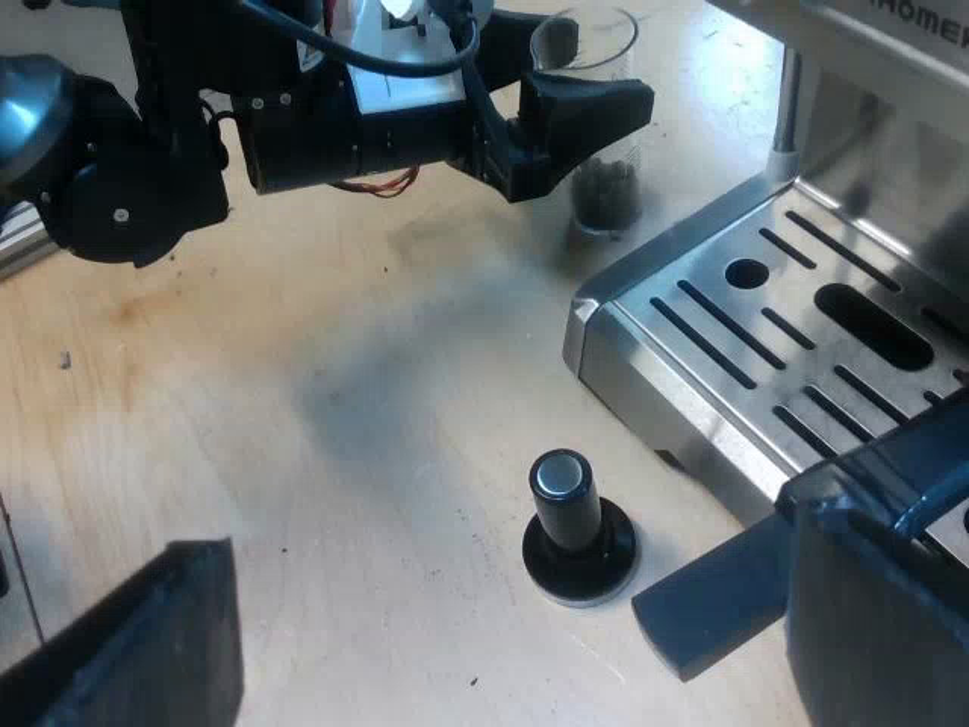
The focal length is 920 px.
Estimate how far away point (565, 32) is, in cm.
49.0
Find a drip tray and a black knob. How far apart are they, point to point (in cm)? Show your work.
Drip tray: pixel (789, 340), depth ~ 38.9 cm
Black knob: pixel (580, 549), depth ~ 38.7 cm
Offset across the image ~ 12.4 cm
Depth offset = 38.9 - 38.7 = 0.2 cm
Straight-line distance = sqrt(offset across the image**2 + depth offset**2) = sqrt(12.4**2 + 0.2**2) = 12.4 cm
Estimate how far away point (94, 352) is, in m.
0.552
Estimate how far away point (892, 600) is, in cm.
8.7
